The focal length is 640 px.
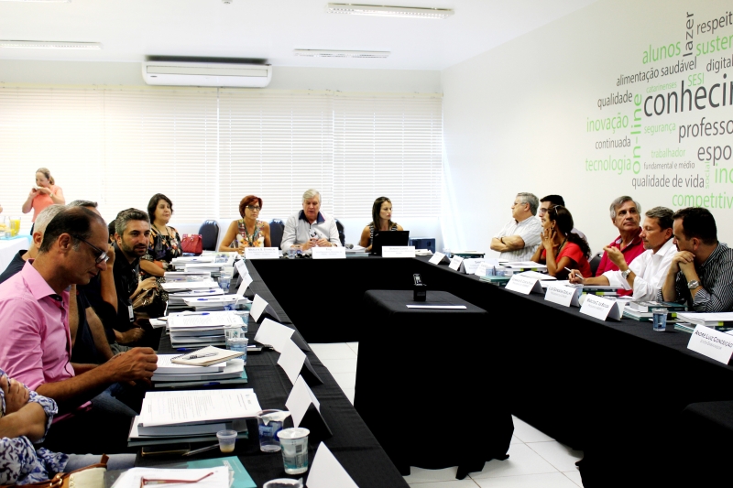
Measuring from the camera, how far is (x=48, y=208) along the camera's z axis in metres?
2.57

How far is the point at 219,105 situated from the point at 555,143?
4.75 meters

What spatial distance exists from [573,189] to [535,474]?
11.7 ft

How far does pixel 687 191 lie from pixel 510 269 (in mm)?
1597

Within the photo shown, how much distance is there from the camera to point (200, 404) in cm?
161

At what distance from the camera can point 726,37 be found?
4238 millimetres

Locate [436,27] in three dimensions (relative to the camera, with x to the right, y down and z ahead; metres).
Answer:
(0.73, -2.25, 6.62)

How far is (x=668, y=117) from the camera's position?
4816 mm

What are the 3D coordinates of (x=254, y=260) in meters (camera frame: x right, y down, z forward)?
(-0.96, 0.14, 5.45)

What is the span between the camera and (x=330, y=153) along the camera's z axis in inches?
361

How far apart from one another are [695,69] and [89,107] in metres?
7.26

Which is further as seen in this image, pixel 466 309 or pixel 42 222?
pixel 466 309

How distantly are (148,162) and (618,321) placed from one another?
7.30 meters

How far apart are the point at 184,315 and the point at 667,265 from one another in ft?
8.55

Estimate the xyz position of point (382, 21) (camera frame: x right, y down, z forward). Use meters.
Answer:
(0.16, -2.23, 6.39)

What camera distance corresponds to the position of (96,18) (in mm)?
6250

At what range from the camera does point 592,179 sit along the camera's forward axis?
18.7 ft

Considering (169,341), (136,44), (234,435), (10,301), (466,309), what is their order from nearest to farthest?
(234,435)
(10,301)
(169,341)
(466,309)
(136,44)

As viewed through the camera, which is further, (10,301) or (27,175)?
(27,175)

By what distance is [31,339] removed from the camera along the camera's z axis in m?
1.86

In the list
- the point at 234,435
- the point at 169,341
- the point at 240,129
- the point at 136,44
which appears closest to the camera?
the point at 234,435

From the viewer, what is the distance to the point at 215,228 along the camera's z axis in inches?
338

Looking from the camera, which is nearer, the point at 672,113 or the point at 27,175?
the point at 672,113
